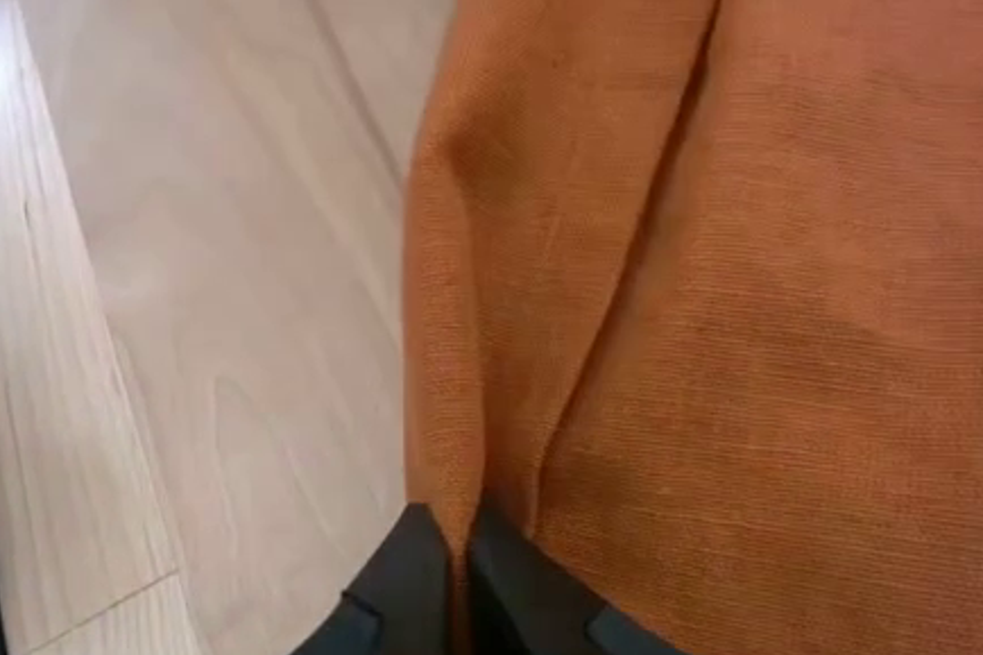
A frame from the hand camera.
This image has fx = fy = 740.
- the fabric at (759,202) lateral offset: Right: 4.2 centimetres
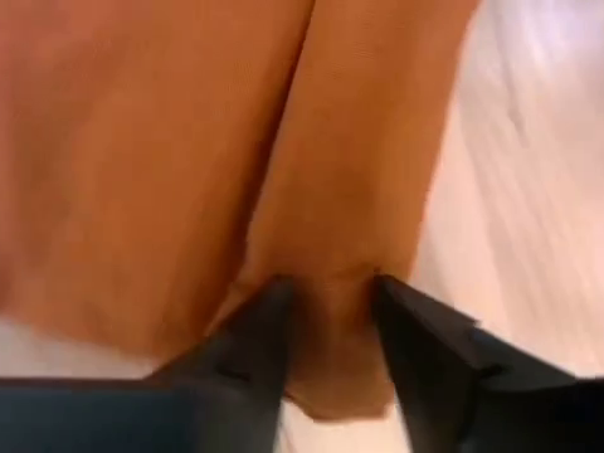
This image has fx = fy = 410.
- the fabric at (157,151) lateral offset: Left: 4.6 centimetres
